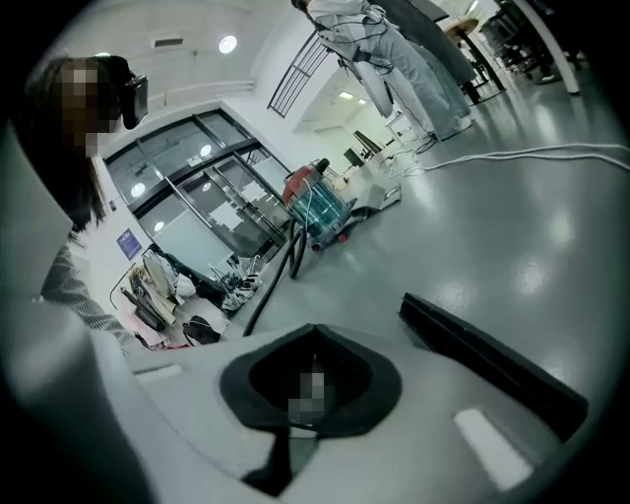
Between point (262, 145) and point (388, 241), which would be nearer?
point (388, 241)

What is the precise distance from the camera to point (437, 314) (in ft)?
0.524

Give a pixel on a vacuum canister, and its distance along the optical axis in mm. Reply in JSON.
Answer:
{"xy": [321, 206], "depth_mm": 777}

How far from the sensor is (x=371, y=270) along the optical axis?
1.438 ft

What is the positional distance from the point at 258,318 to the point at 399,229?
3.140 ft

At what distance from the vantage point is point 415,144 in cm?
117.7

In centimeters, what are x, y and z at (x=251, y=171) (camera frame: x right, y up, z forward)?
(-158.4, 202.1, 319.2)

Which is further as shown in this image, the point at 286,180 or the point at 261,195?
the point at 261,195

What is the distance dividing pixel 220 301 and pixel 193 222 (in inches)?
64.56

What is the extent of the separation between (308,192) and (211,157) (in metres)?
3.533

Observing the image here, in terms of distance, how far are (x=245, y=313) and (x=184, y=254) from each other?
1.909 metres

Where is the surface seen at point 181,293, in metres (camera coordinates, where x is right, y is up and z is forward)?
(-1.698, -0.509, 1.449)

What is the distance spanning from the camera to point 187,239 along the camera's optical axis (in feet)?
7.136

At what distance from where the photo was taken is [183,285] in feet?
4.911

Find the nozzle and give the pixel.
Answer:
(492, 370)

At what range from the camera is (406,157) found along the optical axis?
1.087 metres

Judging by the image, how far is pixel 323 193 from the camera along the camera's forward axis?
0.765 meters

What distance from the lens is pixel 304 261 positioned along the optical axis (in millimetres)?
1063

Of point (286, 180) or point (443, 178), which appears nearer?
point (443, 178)
